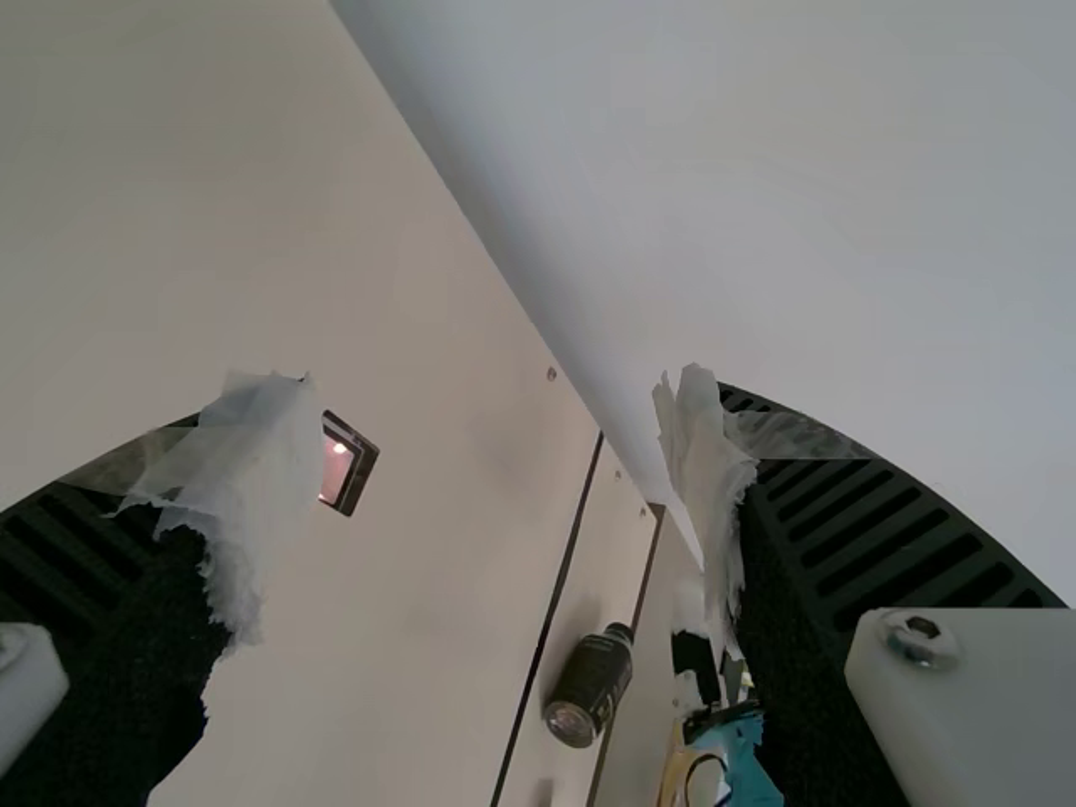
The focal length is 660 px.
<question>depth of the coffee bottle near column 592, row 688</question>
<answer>748 millimetres</answer>
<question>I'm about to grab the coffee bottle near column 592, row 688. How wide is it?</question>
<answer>77 millimetres</answer>
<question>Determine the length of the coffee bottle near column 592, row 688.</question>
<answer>169 millimetres</answer>
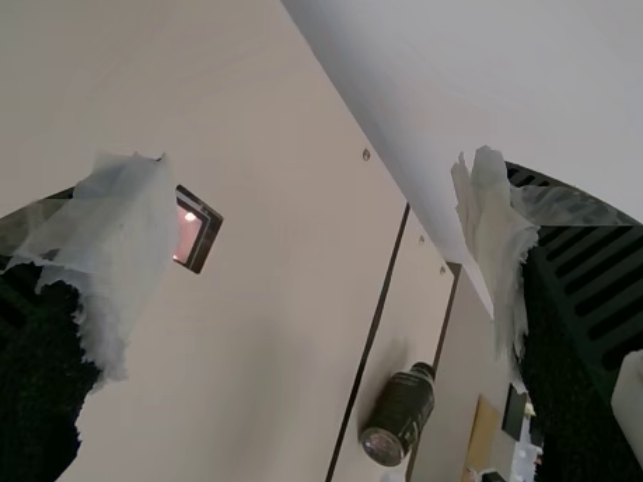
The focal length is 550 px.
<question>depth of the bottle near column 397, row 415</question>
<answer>748 millimetres</answer>
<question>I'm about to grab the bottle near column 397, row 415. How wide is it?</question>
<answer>79 millimetres</answer>
